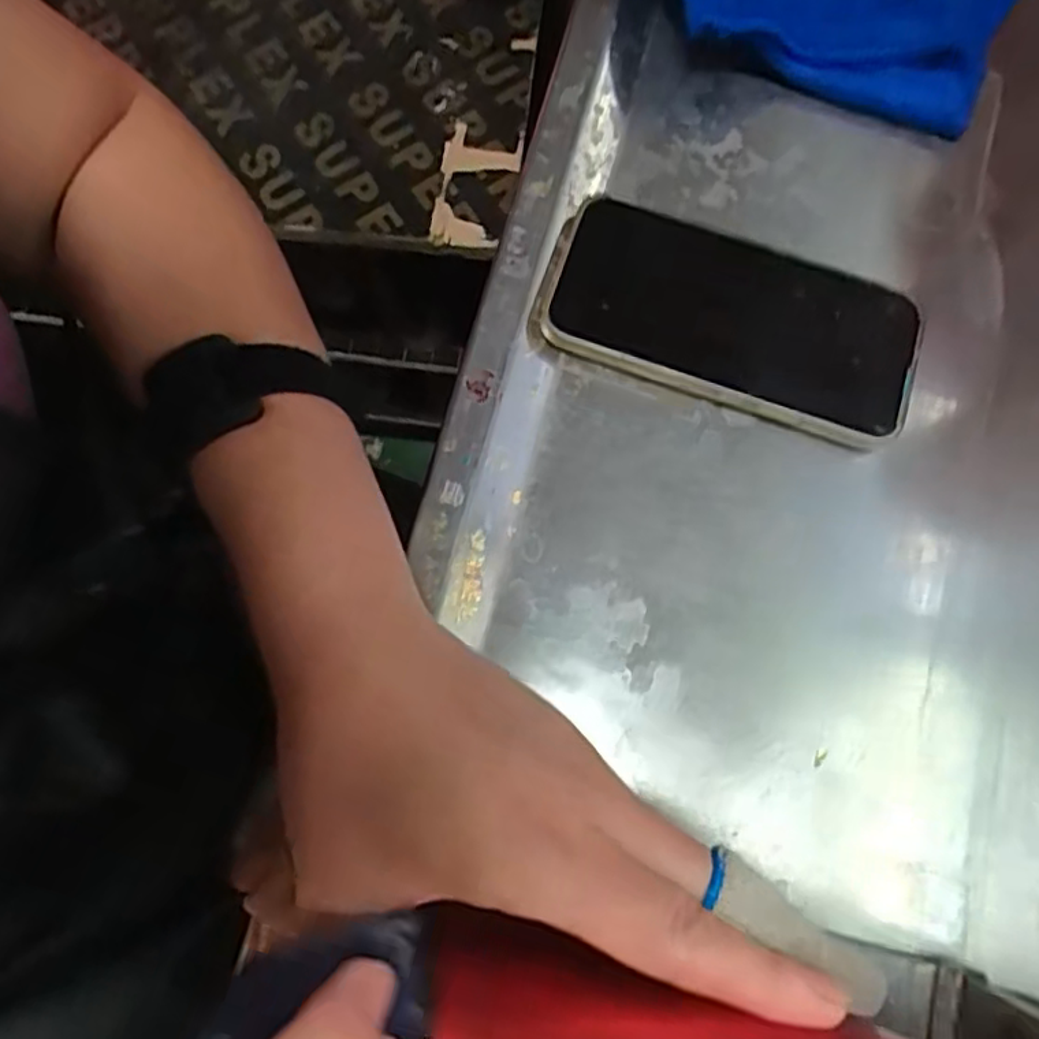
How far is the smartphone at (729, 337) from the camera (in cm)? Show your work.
Edge pixels: (550, 264), (911, 383)
Physical size parallel to the image plane ≈ 16.0 cm
Size in the image = sqrt((911 - 550)^2 + (383 - 264)^2) = 380 px
Focal length ≈ 770 px
Distance = focal length * physical size / size in the image = 770 * 16.0 / 380 = 32.4 cm
